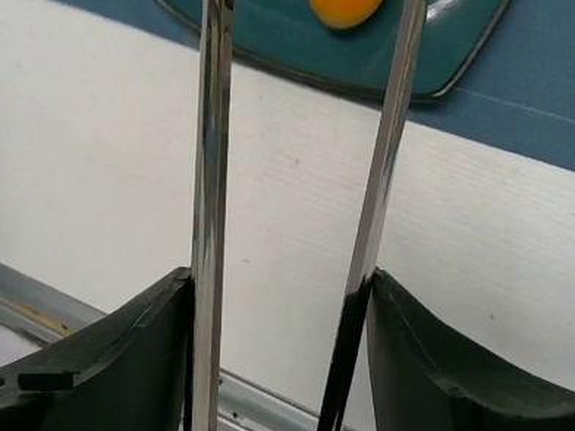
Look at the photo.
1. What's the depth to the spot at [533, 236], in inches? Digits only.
11.0
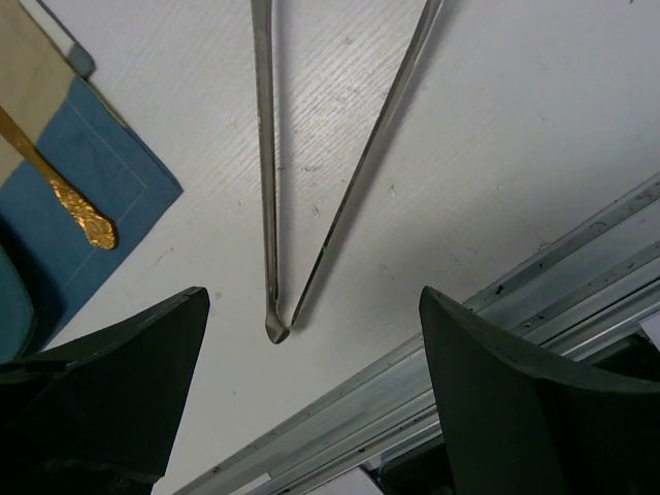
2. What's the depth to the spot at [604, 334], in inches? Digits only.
9.6
